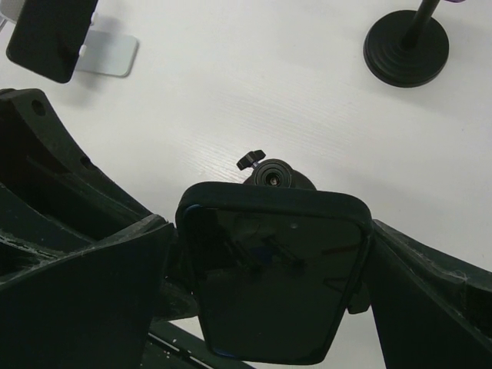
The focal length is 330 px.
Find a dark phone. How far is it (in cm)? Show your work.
Position in the image: (276, 241)
Edge pixels: (189, 268), (356, 281)
Size in the image = sqrt((356 - 189)^2 + (281 - 268)^2) = 168 px
True size: about 6.8 cm
Depth = focal length * true size / size in the image = 330 * 6.8 / 168 = 13.4 cm
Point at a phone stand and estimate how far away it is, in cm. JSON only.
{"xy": [108, 50], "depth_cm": 49.3}
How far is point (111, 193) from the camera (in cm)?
16.5
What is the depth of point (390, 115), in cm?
44.3
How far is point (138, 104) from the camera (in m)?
0.476
